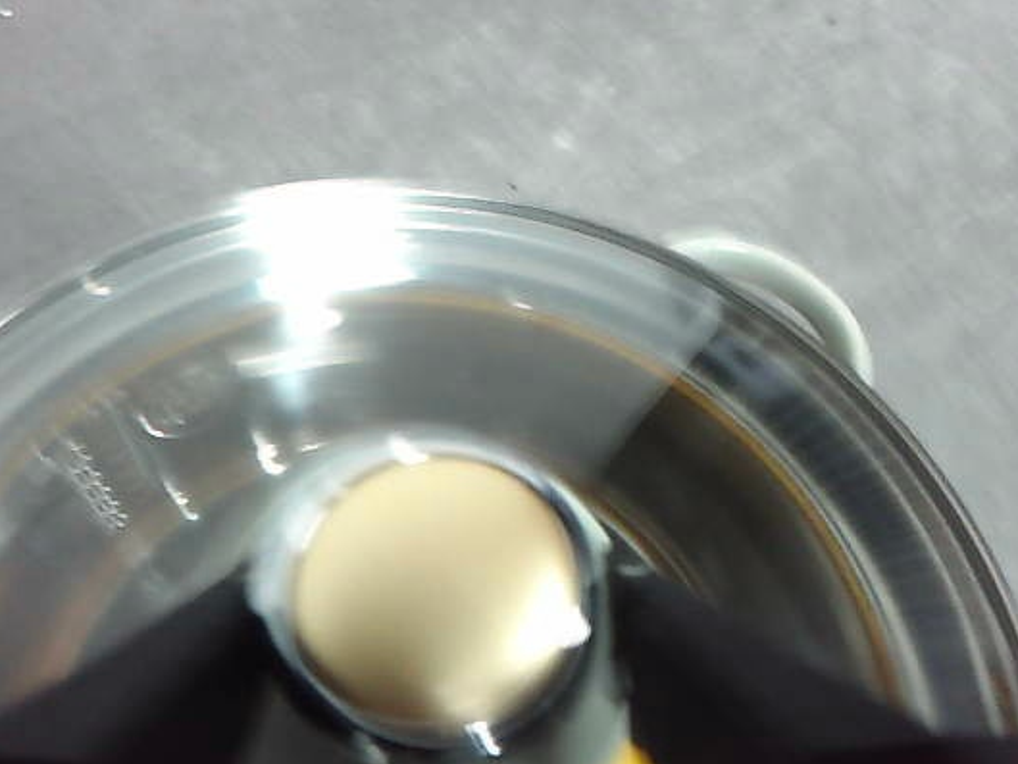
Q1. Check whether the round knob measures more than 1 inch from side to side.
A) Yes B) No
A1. A) Yes

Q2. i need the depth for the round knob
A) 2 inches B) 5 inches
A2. B) 5 inches

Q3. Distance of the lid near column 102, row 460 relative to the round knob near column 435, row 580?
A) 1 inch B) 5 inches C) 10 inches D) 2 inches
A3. B) 5 inches

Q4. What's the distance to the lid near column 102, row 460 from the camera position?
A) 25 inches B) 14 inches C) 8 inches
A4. C) 8 inches

